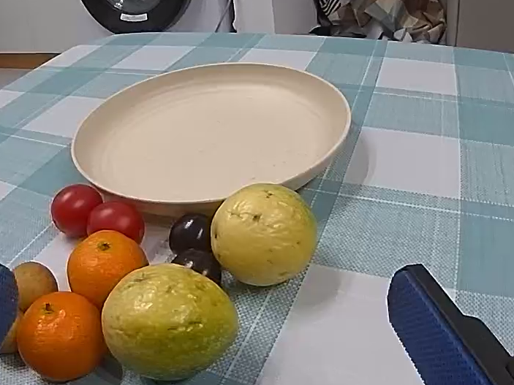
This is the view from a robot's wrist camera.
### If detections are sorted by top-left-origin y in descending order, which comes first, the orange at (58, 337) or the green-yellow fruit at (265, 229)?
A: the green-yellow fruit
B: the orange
B: the orange

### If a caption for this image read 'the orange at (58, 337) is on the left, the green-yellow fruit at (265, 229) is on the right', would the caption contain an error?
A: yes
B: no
B: no

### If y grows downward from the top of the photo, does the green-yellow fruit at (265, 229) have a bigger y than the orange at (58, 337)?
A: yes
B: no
B: no

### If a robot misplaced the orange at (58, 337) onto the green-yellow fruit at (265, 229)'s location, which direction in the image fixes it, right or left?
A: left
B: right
A: left

